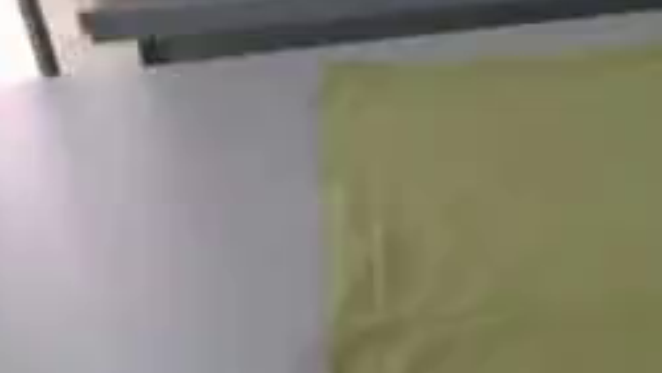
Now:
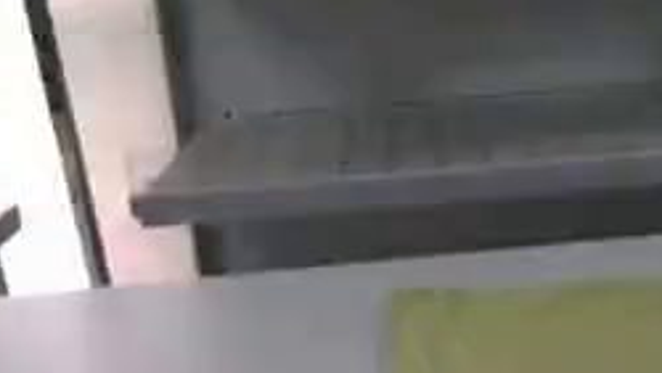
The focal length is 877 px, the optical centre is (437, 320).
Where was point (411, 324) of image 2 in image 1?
[340, 91]
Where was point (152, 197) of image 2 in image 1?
[100, 11]
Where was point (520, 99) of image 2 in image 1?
out of view
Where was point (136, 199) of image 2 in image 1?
[85, 14]
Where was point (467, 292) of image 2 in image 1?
[389, 67]
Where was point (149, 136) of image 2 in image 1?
out of view
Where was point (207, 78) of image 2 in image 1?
out of view
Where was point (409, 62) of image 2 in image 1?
out of view
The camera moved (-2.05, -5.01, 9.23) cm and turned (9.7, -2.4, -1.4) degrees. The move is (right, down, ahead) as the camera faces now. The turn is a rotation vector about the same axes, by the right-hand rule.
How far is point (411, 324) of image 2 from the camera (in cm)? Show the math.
Match in image 1: (340, 91)
Lens distortion: small
Corrected for the turn = (340, 91) rotated by (-9.7, 2.4, 1.4) degrees = (383, 243)
Parallax in y = 243 − 324 = -81 px
Pixels from centre = 243 − 320 = -77 px
Depth = (focal length × move down − pixels from centre × move ahead) ÷ parallax = (877 × (-5.01) − (-77) × 9.23) ÷ (-81) = (-4393.77 − (-710.71)) ÷ (-81) = -3683.06 ÷ (-81) = 45.5 cm
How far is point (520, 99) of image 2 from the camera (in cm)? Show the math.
Match in image 1: out of view, so can't triangulate
Depth by eye ≈ 131.2 cm
